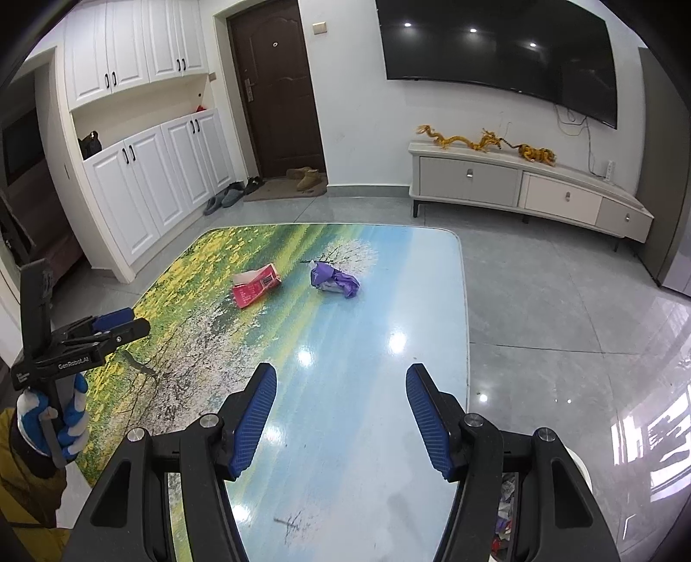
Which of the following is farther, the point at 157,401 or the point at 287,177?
the point at 287,177

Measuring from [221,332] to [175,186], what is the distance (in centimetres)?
200.8

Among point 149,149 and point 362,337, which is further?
point 149,149

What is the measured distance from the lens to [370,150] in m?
1.529

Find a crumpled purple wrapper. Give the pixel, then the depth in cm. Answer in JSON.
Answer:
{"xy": [335, 279], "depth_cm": 35.1}

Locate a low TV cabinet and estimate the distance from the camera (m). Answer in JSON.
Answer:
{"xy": [518, 181], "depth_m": 1.104}

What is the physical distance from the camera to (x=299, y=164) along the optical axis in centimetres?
231.6

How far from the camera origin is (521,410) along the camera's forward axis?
60.5cm

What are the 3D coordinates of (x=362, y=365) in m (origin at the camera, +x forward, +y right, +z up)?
(0.277, 0.022, -0.068)

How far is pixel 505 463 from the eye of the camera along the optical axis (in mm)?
61

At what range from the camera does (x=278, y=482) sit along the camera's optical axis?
19.3 centimetres

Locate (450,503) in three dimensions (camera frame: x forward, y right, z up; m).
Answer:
(0.159, 0.091, -0.168)

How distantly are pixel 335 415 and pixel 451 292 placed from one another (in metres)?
0.219

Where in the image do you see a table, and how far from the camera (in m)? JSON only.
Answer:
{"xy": [389, 302], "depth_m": 0.338}

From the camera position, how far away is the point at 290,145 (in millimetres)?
2194

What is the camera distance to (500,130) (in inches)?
44.77

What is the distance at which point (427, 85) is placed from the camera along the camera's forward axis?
43.41 inches

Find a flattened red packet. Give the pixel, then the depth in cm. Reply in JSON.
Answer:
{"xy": [255, 284], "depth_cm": 37.0}

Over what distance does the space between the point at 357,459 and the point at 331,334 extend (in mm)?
149

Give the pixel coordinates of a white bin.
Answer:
[580,465]

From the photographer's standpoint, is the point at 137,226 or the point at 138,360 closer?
the point at 138,360

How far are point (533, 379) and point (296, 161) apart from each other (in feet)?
8.289
